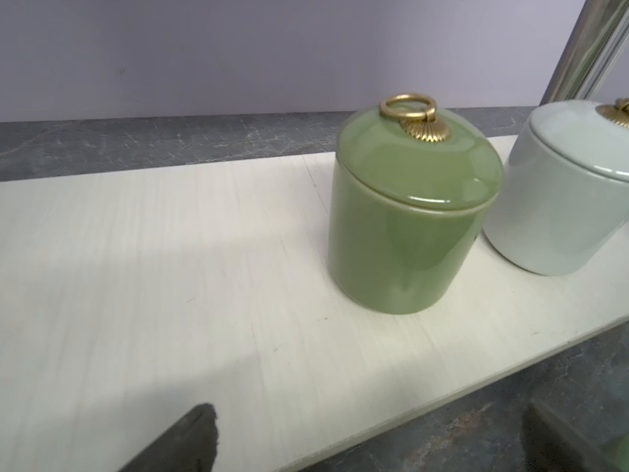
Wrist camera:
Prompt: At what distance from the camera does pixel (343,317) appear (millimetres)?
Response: Somewhere near 162 millimetres.

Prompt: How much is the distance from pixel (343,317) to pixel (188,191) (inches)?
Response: Just about 5.3 inches.

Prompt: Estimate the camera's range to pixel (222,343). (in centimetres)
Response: About 15.3 centimetres.

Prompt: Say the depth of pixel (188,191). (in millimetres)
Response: Close to 226 millimetres.

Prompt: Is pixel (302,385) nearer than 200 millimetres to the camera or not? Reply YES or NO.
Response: YES

